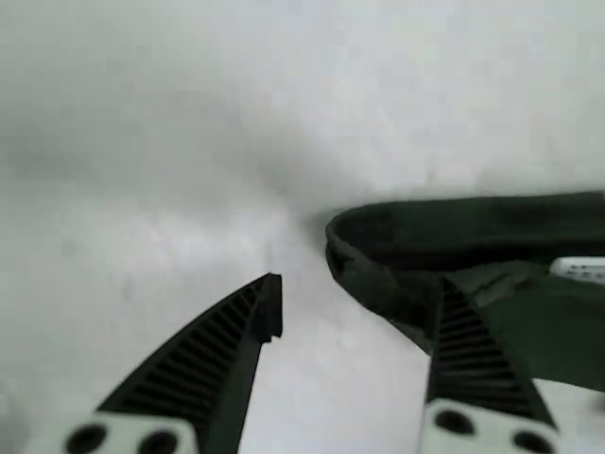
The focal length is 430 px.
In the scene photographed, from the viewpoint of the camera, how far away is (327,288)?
0.508 feet

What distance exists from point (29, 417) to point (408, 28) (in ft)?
0.727

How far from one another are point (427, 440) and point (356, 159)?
81mm

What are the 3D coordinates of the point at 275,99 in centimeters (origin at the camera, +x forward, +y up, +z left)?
(12.0, 3.6, 0.8)

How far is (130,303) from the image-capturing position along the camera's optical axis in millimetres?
159

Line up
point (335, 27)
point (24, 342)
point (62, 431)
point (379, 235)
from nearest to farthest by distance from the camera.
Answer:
1. point (62, 431)
2. point (335, 27)
3. point (379, 235)
4. point (24, 342)

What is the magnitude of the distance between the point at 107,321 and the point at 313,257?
3.29 inches

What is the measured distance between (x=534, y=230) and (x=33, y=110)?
0.153 metres

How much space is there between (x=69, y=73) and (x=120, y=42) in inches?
0.69

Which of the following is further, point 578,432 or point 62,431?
point 578,432

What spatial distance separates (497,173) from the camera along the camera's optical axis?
13.1cm

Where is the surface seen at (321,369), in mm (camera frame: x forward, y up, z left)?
(176, -58, -8)

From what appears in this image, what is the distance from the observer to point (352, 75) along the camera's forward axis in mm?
117

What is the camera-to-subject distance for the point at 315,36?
0.112 metres

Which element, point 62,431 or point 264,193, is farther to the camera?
point 264,193

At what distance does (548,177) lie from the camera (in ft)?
0.432

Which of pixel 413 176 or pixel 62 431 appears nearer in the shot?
pixel 62 431

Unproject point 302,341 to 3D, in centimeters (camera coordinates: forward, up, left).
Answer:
(16.9, -4.5, 0.0)

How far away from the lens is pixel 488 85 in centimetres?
11.8

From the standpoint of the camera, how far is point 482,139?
12.6 centimetres

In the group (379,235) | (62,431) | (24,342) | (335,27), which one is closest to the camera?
(62,431)

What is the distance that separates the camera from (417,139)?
0.126m

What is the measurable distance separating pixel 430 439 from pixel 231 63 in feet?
0.326
